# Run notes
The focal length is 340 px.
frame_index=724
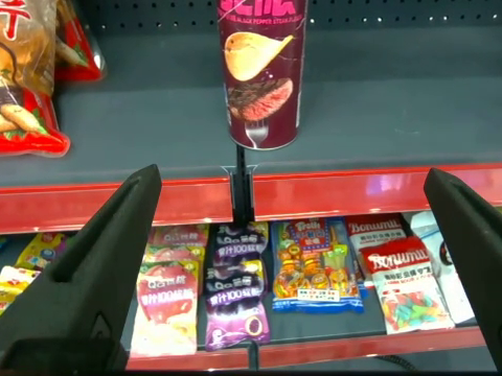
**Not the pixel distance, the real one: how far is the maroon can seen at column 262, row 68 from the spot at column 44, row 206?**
Estimated: 19.0 cm.

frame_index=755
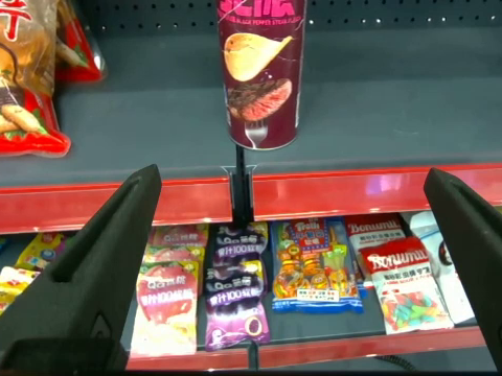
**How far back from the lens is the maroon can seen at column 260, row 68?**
I'd say 24.4 cm.

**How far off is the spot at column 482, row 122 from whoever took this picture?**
The camera is 32.9 cm from the spot at column 482, row 122.

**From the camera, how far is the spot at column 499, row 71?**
Approximately 39.3 cm.

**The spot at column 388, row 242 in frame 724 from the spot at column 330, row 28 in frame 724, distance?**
I get 43.9 cm.

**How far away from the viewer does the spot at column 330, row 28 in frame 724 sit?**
About 46.1 cm from the camera.

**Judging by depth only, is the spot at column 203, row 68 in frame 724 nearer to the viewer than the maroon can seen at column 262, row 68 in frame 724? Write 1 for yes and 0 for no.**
0

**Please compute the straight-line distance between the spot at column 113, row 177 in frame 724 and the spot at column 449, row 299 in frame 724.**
63.8 cm

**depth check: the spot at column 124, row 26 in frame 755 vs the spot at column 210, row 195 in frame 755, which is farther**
That would be the spot at column 124, row 26 in frame 755.

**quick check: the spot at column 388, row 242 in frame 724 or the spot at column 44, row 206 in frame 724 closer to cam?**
I'd say the spot at column 44, row 206 in frame 724.

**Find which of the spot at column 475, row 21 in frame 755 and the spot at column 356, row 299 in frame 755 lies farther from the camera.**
The spot at column 356, row 299 in frame 755, it's more distant.

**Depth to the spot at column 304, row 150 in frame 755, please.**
Approximately 30.3 cm.

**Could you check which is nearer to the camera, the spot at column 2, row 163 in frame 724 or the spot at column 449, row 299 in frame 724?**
The spot at column 2, row 163 in frame 724, I think.

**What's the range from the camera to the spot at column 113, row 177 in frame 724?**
It's about 28.7 cm away.

